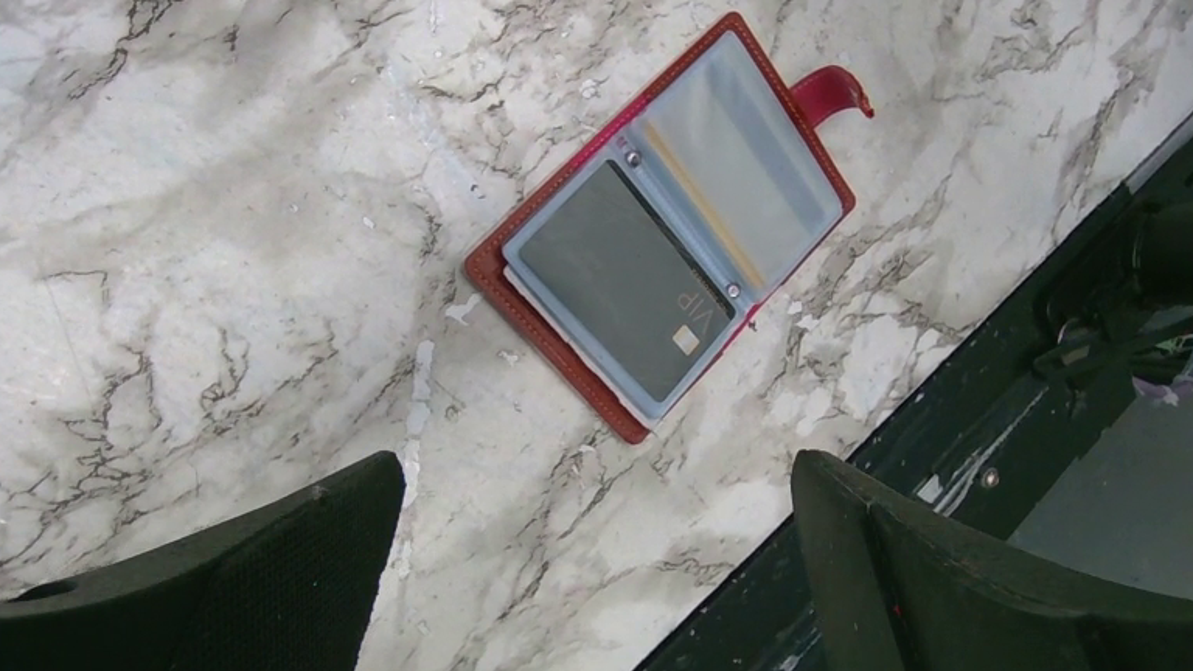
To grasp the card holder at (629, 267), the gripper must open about 9.9 cm.
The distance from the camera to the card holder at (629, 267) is 26.7 cm.
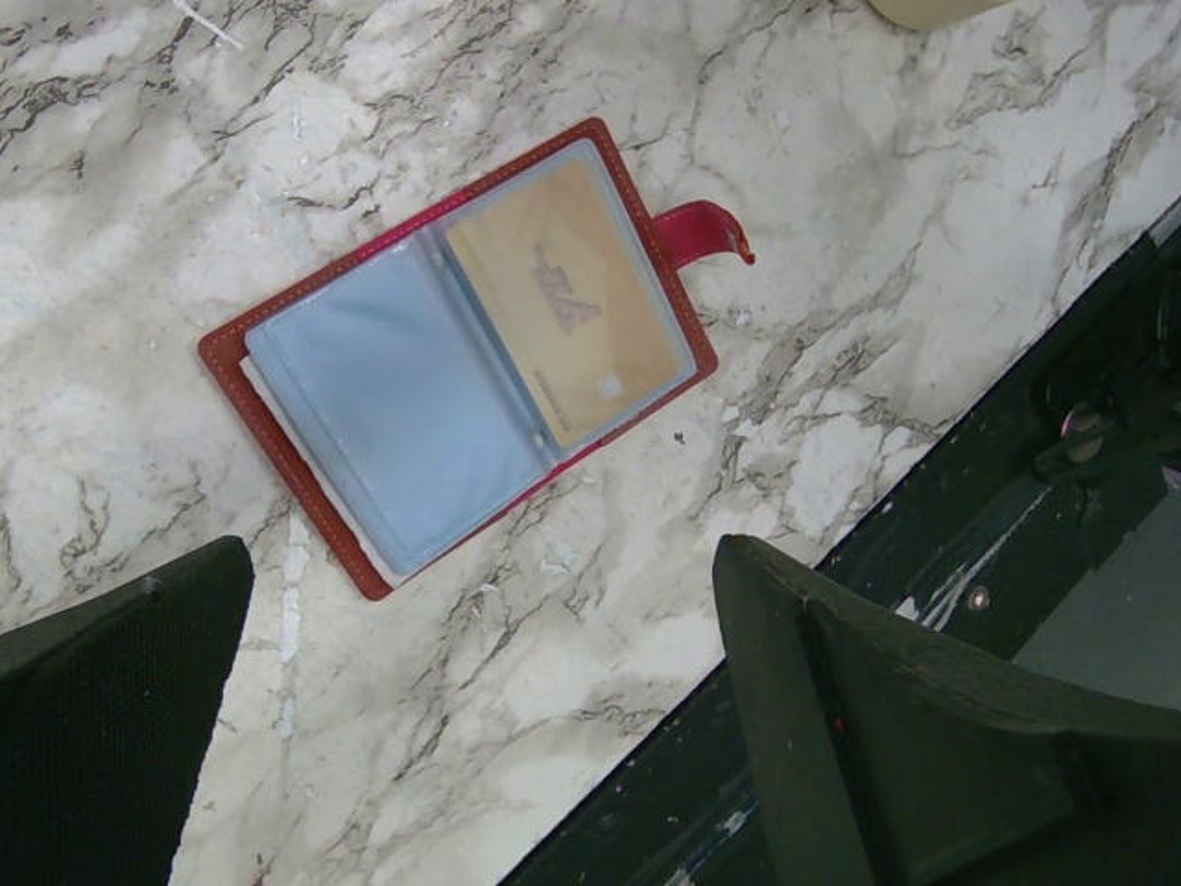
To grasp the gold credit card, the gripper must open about 5.6 cm.
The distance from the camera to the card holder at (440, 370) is 26.5 cm.
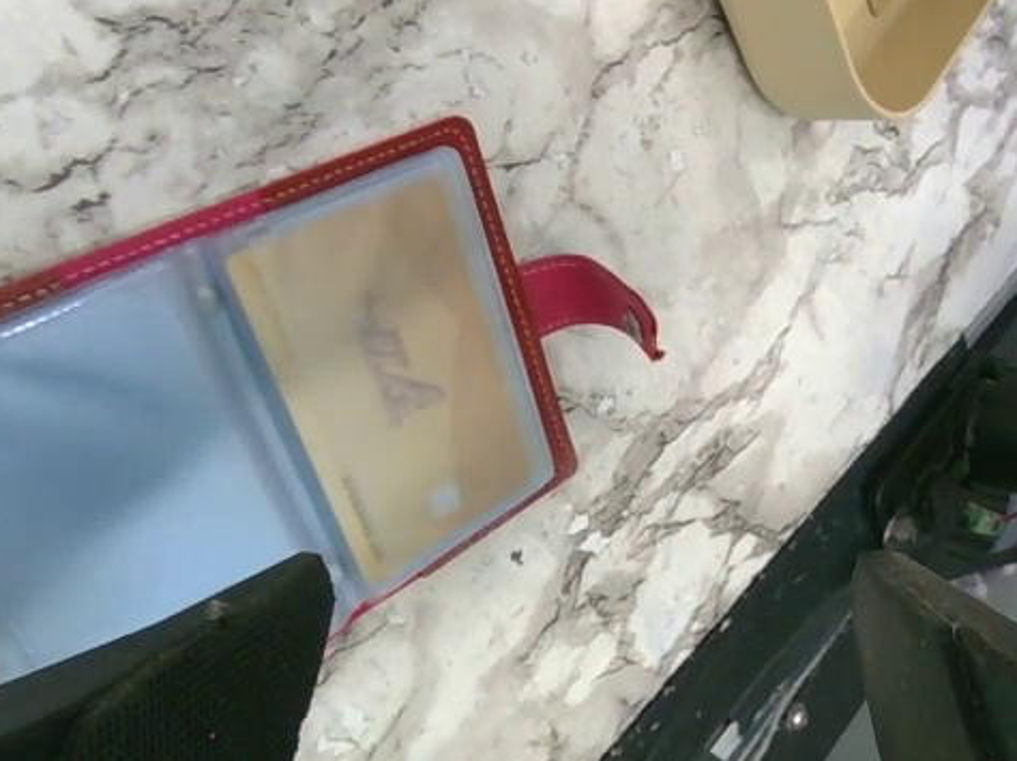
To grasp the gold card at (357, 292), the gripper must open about 5.6 cm.
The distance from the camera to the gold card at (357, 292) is 20.9 cm.
